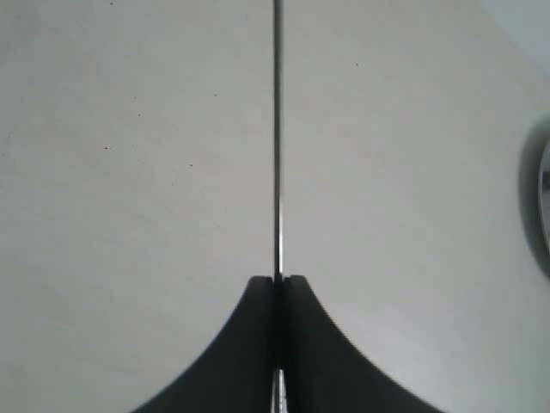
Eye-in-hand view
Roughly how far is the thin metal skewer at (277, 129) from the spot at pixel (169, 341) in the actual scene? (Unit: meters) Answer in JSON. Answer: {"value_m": 0.151}
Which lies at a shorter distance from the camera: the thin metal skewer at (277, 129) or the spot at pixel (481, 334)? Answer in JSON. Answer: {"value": "thin metal skewer at (277, 129)"}
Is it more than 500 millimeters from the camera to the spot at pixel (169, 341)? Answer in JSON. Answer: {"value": false}
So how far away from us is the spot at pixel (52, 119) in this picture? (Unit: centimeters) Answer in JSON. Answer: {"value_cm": 22.3}
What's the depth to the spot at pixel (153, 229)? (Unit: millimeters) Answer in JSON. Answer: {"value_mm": 244}
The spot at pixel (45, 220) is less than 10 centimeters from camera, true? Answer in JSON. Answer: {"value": false}
